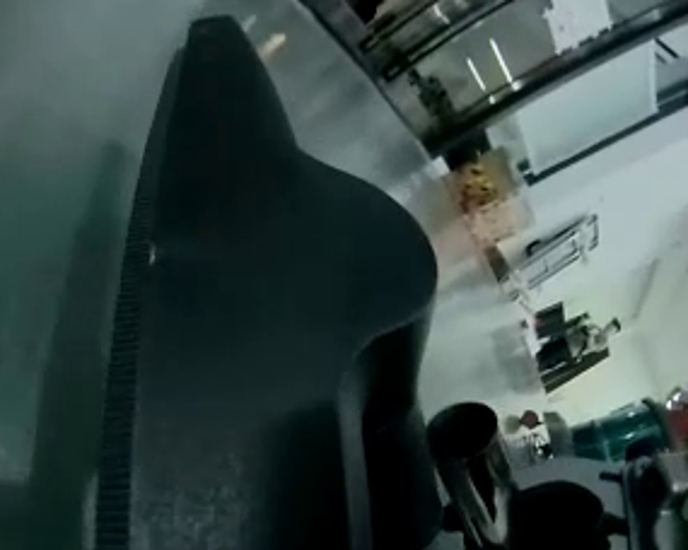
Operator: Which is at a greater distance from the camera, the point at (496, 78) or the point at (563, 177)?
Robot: The point at (563, 177) sits farther back.
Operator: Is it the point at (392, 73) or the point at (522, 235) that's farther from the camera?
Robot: The point at (522, 235) is further away.
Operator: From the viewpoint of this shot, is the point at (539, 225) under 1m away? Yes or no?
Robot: no
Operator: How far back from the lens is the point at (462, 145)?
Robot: I'd estimate 2.84m.
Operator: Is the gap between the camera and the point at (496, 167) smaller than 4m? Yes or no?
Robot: yes
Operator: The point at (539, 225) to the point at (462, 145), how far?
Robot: Close to 1.12m.
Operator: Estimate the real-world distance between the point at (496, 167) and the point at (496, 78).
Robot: 0.61m or so.
